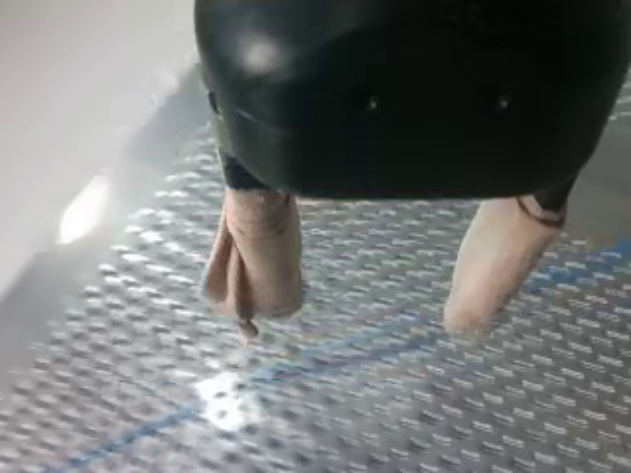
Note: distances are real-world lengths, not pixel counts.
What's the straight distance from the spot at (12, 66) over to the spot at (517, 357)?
approx. 51.5 centimeters

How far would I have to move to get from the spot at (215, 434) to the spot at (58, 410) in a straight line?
approx. 10.9 centimeters

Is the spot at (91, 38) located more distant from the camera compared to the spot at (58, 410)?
yes

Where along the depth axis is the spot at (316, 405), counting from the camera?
approx. 39.2 centimeters

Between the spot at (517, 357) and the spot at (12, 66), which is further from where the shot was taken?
the spot at (12, 66)

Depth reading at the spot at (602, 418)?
approx. 37.1 centimeters

